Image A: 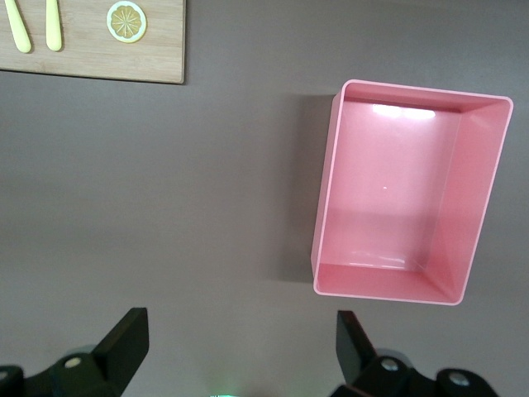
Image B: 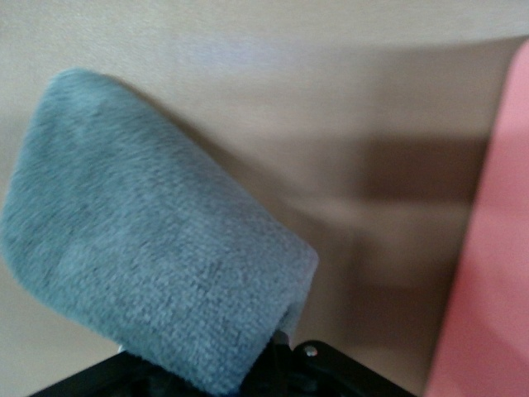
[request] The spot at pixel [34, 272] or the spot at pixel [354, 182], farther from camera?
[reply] The spot at pixel [354, 182] is further.
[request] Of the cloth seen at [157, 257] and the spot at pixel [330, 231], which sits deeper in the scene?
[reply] The spot at pixel [330, 231], I'd say.
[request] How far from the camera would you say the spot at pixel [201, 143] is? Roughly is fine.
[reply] That's 152 mm.
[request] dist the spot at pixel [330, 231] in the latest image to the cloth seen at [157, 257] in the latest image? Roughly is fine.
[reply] It's about 85 mm.
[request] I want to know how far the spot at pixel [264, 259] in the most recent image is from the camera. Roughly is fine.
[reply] Maybe 116 mm.
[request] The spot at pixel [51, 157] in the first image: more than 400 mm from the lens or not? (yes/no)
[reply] yes
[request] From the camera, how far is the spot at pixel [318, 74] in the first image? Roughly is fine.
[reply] The camera is 521 mm from the spot at pixel [318, 74] in the first image.
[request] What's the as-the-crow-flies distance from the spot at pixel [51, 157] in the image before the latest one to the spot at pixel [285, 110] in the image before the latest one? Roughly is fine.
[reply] They're about 408 mm apart.
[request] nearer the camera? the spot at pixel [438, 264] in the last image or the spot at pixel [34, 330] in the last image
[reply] The spot at pixel [438, 264] in the last image.
